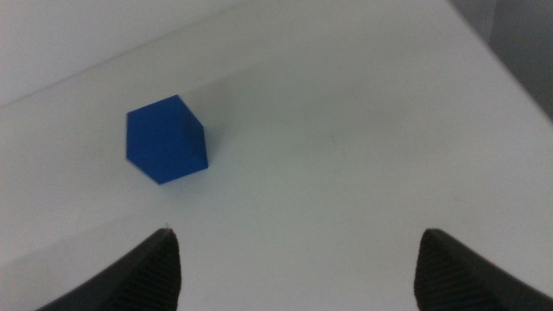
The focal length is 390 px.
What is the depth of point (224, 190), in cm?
35.1
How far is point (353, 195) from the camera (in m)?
0.314
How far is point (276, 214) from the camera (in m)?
0.325
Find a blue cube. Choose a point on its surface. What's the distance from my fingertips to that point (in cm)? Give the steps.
Where the fingertips would meet: at (298, 258), depth: about 11.9 cm
Blue cube: at (166, 139), depth: about 32.9 cm
Forward = object depth - fingertip depth = 32.9 - 11.9 = 21.0 cm
Right of the fingertips: about -9.9 cm
Down from the fingertips: about -4.4 cm
Total distance = sqrt(forward^2 + right^2 + down^2) = sqrt(21.0^2 + (-9.9)^2 + (-4.4)^2) = 23.6 cm
